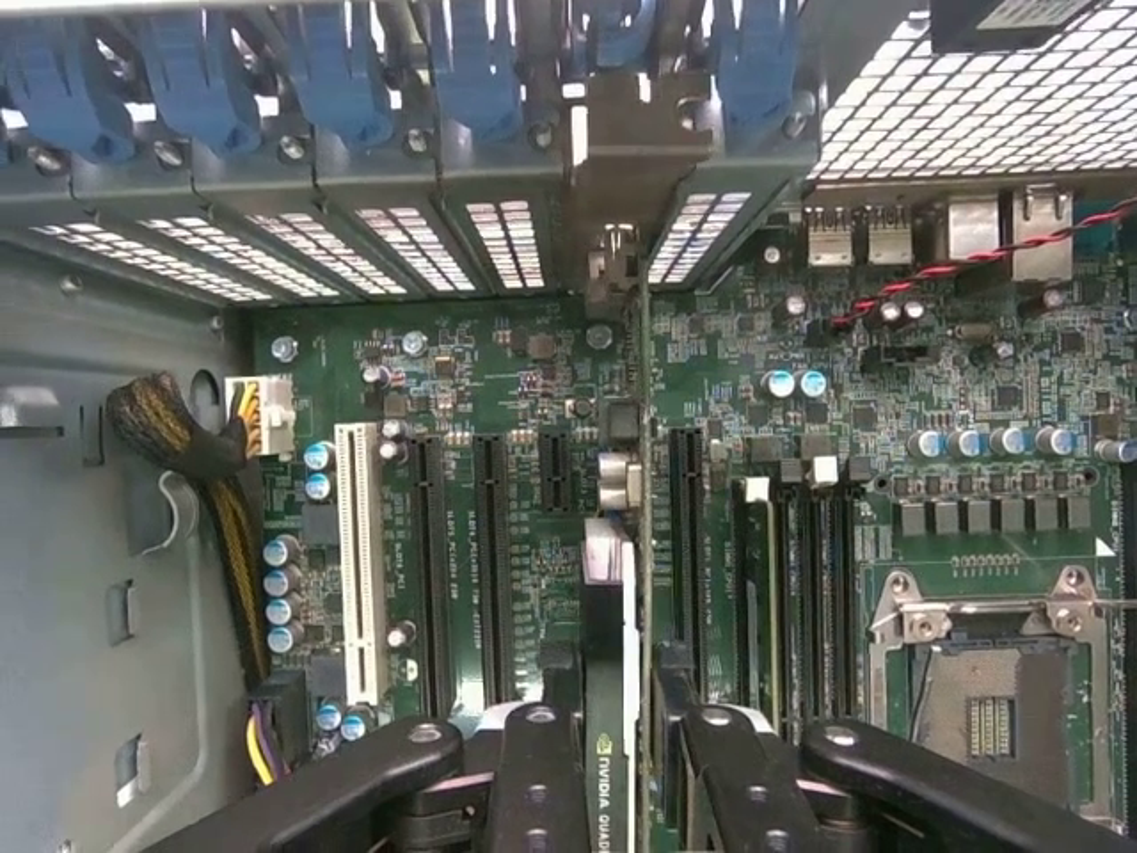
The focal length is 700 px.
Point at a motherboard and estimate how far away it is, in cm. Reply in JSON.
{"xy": [885, 496], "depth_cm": 22.0}
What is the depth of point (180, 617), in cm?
18.8
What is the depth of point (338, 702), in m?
0.219
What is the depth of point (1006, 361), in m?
0.219
